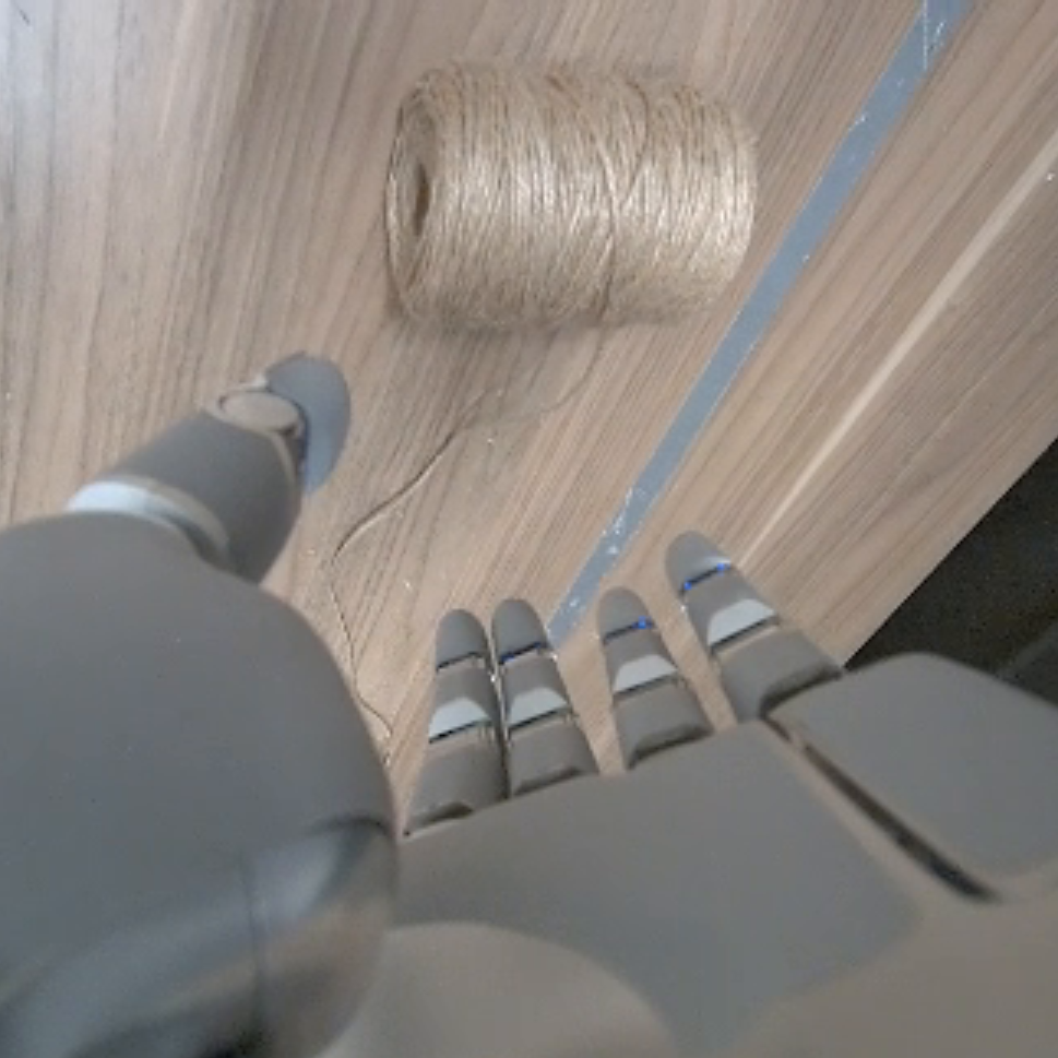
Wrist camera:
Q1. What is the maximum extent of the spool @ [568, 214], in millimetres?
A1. Estimated 117 millimetres.

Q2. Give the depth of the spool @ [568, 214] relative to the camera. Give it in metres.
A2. I'd estimate 0.218 metres.

